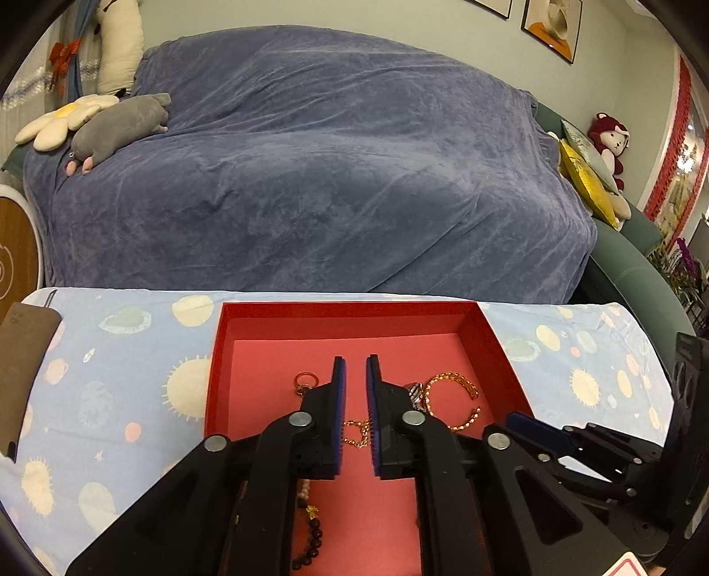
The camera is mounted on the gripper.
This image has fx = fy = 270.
Give me the range from the camera to pixel (243,398). Answer in mm. A rough figure will do. I'd estimate 201mm.
nearer the camera? pixel (282,211) or pixel (504,365) Closer: pixel (504,365)
I want to know how far pixel (523,199) is from the camera. Answer in mm. A rough figure will do. I'd say 758mm.
